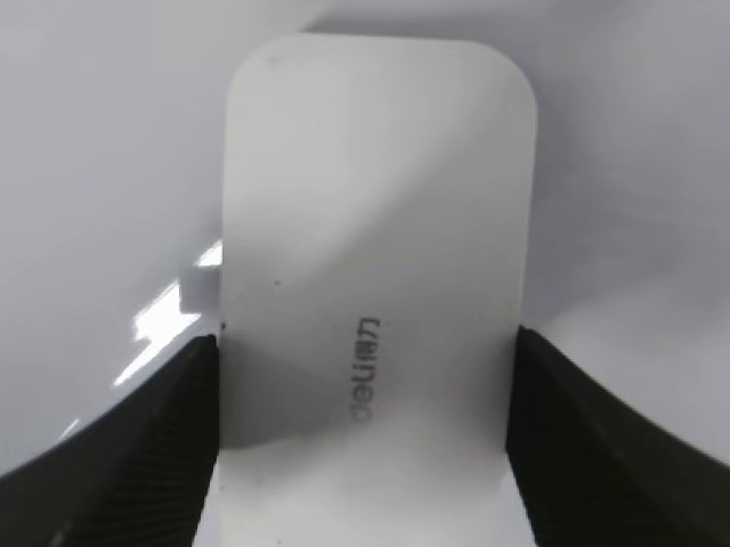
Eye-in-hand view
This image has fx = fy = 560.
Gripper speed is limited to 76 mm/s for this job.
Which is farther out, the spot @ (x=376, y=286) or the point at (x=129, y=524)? The spot @ (x=376, y=286).
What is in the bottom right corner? It is a dark, blurry gripper finger.
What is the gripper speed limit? 76 mm/s
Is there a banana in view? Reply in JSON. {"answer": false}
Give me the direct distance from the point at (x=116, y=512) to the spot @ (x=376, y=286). 2 inches.
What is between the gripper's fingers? A white object with rounded corners
